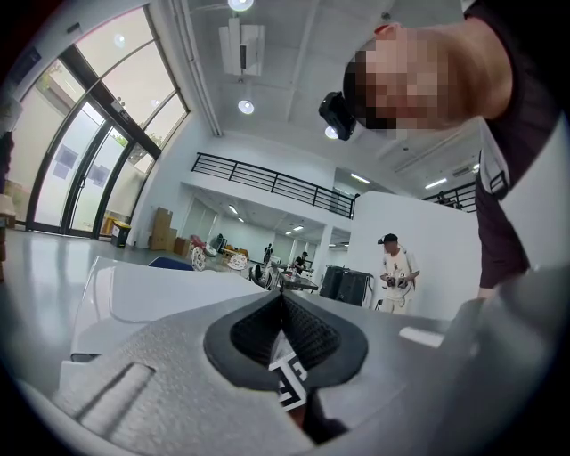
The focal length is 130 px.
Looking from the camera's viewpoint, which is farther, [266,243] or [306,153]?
[266,243]

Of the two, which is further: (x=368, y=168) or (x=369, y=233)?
(x=368, y=168)

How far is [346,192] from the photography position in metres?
4.766

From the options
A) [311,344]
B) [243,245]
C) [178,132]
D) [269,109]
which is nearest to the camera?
[311,344]

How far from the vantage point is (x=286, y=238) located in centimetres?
616.5

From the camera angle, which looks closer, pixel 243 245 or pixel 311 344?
pixel 311 344

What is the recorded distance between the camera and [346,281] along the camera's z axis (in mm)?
2868

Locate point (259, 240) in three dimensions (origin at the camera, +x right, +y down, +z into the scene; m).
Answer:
(-1.094, 0.647, 6.024)

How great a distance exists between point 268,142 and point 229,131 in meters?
1.531

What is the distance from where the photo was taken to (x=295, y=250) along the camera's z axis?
19.620 ft

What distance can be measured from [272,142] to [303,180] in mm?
1796

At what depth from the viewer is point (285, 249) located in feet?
19.910

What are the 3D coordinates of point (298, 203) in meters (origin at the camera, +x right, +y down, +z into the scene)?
(0.482, -0.743, 4.239)

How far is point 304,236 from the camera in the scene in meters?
5.895

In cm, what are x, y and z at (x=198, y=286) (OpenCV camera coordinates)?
(-21.2, 14.8, 28.6)

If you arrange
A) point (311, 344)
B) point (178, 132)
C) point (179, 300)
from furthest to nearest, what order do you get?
1. point (178, 132)
2. point (179, 300)
3. point (311, 344)

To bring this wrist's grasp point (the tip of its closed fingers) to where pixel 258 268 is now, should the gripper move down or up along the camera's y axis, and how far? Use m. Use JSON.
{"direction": "down", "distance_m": 0.669}

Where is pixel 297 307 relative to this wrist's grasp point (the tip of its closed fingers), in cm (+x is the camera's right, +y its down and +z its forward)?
(0.2, 0.1, -2.8)

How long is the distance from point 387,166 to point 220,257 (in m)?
8.314

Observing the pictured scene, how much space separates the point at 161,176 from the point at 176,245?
2.384m

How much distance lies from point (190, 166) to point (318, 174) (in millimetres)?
4380

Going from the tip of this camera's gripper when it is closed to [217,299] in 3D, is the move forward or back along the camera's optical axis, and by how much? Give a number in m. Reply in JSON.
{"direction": "forward", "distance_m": 0.151}

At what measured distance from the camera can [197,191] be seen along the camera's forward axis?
431.0 cm

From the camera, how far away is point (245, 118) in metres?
4.208

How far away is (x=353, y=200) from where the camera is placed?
4.612m

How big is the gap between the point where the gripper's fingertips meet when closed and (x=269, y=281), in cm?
220.1

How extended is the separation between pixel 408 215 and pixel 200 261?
4.255 metres
